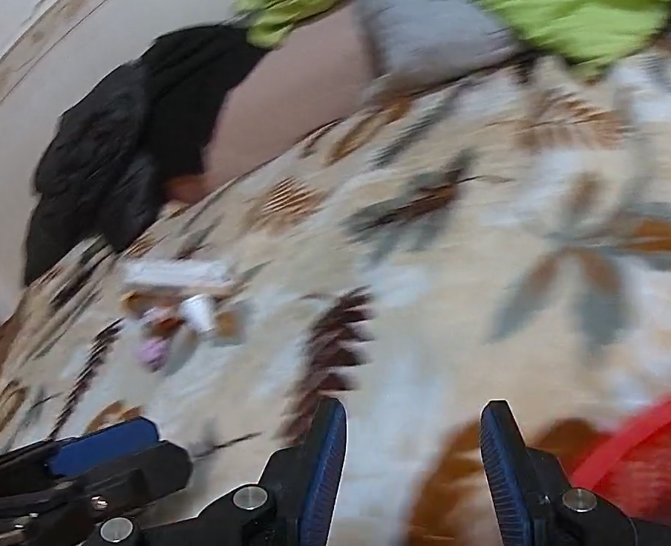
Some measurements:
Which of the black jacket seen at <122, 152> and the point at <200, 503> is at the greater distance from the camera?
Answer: The black jacket seen at <122, 152>.
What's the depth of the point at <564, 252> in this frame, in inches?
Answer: Roughly 10.7 inches.
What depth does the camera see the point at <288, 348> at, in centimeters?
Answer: Roughly 34.6 centimeters.
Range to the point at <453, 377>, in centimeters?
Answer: Roughly 24.9 centimeters.
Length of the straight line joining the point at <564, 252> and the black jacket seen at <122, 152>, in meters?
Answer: Roughly 0.776 meters.
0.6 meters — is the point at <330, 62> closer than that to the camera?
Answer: No.
